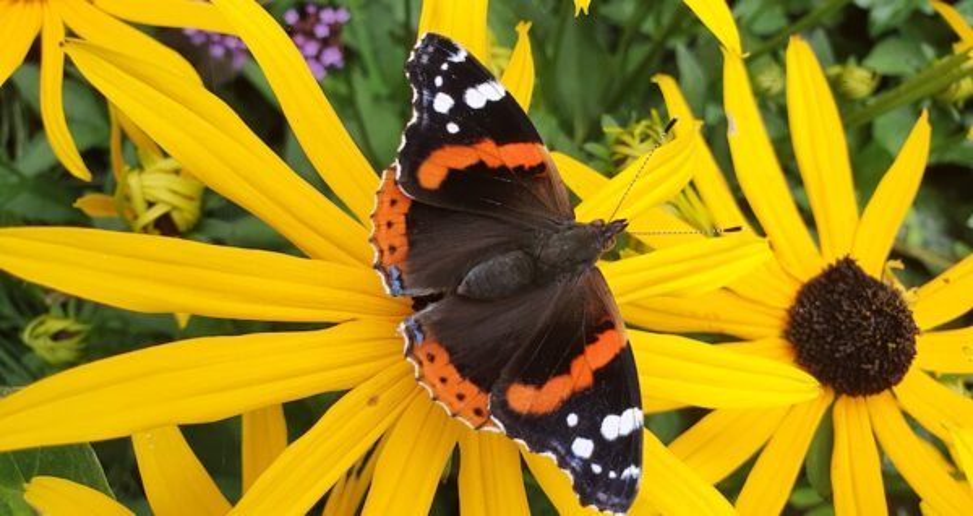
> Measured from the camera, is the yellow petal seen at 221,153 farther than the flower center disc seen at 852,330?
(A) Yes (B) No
(B)
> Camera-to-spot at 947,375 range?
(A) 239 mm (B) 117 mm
(A)
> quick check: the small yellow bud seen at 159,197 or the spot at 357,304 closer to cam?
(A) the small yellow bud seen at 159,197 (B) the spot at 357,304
(B)
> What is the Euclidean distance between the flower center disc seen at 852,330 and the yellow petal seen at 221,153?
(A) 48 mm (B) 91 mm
(B)
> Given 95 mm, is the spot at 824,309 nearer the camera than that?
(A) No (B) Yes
(A)
